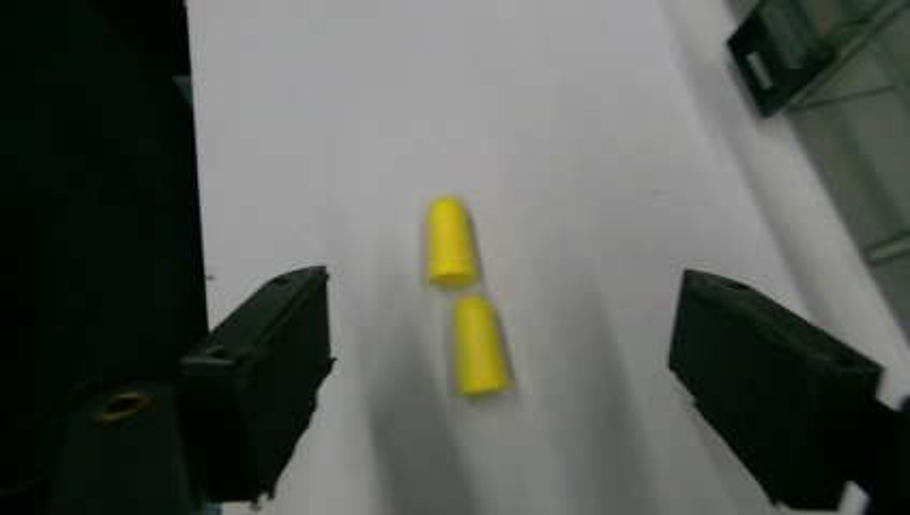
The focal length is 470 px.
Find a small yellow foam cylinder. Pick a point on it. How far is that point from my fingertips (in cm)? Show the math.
Where the fingertips would meet: pixel (491, 284), depth: about 11.2 cm
Small yellow foam cylinder: pixel (479, 348), depth: about 11.3 cm
Forward = object depth - fingertip depth = 11.3 - 11.2 = 0.1 cm
Right of the fingertips: about -0.3 cm
Down from the fingertips: about 1.6 cm
Distance = sqrt(forward^2 + right^2 + down^2) = sqrt(0.1^2 + (-0.3)^2 + 1.6^2) = 1.6 cm
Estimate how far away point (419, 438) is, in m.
0.118
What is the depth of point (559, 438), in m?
0.116
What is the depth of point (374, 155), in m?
0.143
